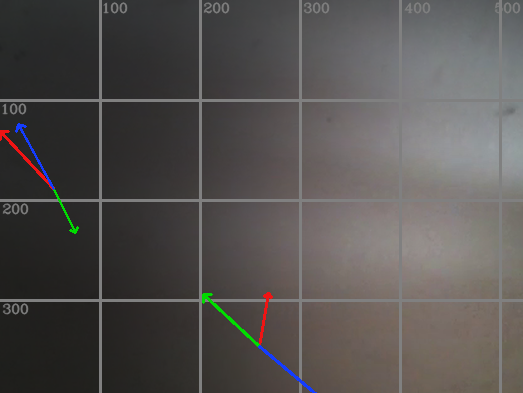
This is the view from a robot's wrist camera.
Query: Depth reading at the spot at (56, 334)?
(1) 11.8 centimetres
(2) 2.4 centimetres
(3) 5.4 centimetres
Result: 3
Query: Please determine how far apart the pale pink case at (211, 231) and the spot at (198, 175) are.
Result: 0.6 centimetres.
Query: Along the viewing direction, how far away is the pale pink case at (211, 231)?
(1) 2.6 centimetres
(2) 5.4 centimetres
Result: 2
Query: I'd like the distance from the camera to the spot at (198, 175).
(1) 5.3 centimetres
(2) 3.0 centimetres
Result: 1
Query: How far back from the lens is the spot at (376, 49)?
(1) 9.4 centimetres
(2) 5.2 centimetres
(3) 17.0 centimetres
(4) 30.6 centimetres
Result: 2
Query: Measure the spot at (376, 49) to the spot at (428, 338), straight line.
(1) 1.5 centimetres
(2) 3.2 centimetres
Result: 2
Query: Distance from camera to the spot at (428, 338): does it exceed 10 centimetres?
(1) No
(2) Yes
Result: 1
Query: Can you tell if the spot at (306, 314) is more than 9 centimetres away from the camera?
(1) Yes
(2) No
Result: 2
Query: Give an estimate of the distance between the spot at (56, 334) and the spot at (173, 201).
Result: 2.1 centimetres.
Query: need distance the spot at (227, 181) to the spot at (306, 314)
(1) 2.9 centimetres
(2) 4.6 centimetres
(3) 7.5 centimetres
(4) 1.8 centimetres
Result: 4
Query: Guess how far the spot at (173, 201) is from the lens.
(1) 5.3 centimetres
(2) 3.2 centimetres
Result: 1
